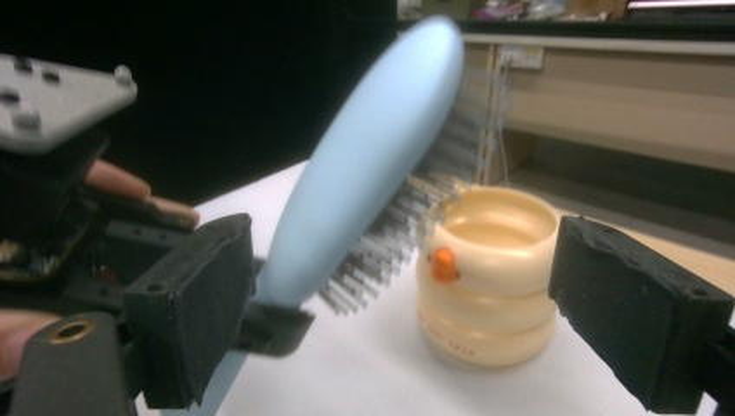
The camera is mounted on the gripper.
<question>How far is the cup at pixel <491, 286> from me, looking through this camera, in metres?</question>
<answer>0.226</answer>
<question>Tell me how far into the scene the surface at <217, 283> sits, measured from the camera. Answer in metres.</question>
<answer>0.074</answer>
<question>I need to know if the bristles at pixel <390, 241> is closer than 0.07 m to the camera. Reply YES or NO.</question>
<answer>NO</answer>
<question>Order the surface at <420, 382> and the surface at <92, 217> by distance to the camera: which is closest?</question>
<answer>surface at <92, 217></answer>
